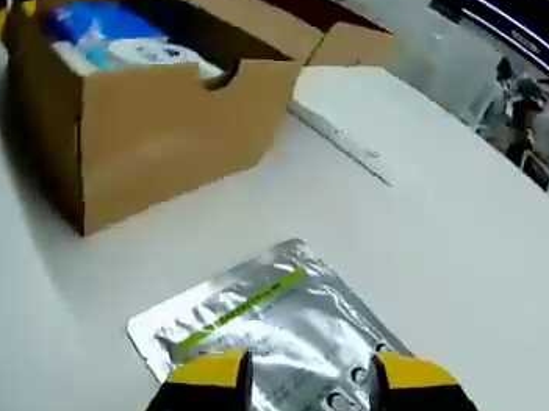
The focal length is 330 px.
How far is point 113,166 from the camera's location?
15.4 centimetres

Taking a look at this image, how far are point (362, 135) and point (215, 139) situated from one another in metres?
0.24

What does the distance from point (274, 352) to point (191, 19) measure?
27.0 cm

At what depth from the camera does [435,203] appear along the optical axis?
0.33m

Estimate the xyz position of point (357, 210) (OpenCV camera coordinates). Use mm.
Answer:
(70, 4, 272)

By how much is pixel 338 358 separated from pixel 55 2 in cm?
43.4

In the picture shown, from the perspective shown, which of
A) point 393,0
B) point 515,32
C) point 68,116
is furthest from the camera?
point 515,32

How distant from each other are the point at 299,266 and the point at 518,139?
2.70 meters

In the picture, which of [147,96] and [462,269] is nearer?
[147,96]

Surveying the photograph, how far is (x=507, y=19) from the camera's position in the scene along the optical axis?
12.136ft

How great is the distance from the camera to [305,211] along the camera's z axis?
0.809 feet

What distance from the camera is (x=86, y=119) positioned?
0.12m

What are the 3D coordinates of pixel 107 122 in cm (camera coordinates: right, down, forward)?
(-7.7, -3.8, 13.4)

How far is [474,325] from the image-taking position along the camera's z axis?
21.1 cm

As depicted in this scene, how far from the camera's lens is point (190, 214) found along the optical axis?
0.21 meters

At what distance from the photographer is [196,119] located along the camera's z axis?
0.18m

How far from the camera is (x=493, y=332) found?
0.21 metres

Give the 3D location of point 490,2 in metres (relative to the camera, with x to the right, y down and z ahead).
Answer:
(3.383, -3.302, 3.696)

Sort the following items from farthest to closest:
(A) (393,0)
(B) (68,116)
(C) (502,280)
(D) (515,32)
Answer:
(D) (515,32)
(A) (393,0)
(C) (502,280)
(B) (68,116)

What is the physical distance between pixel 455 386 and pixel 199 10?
1.004 feet

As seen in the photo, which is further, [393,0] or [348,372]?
[393,0]

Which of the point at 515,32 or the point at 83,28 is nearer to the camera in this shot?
the point at 83,28

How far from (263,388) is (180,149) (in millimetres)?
137
